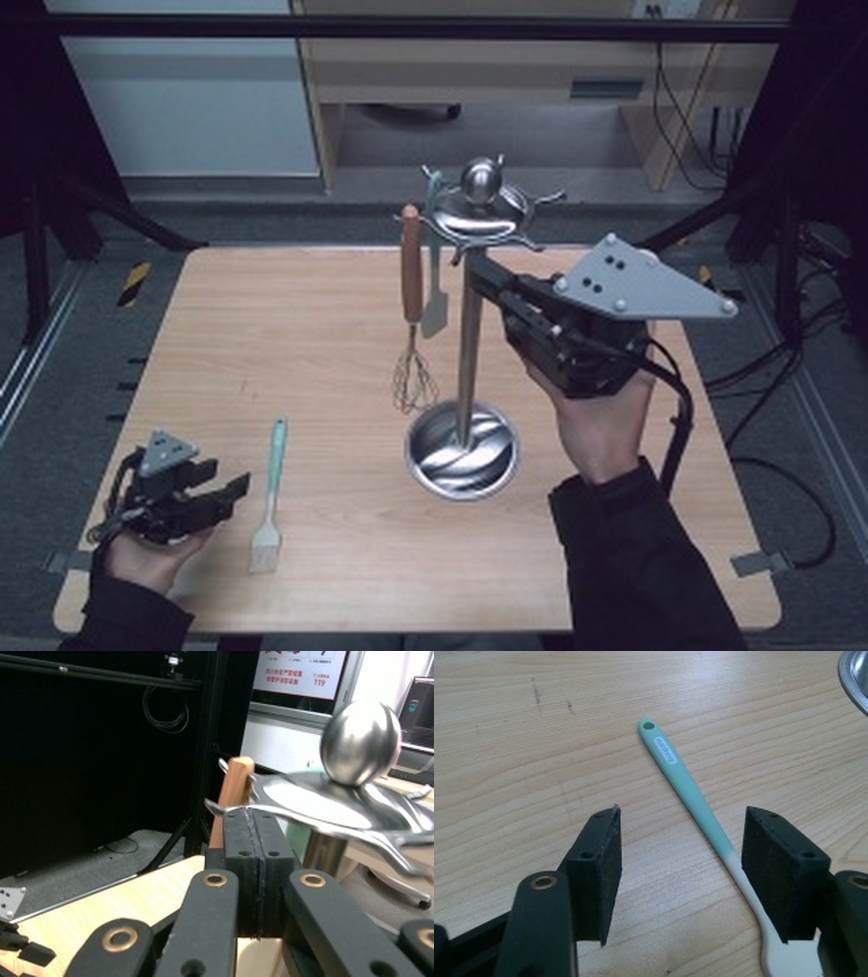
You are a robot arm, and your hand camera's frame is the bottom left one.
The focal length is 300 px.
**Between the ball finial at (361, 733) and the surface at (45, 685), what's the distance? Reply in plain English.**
Best guess: 134.4 centimeters.

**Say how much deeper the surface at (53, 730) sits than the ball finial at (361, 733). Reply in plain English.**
112.5 centimeters, approximately.

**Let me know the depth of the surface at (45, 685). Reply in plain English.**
114.7 centimeters, roughly.

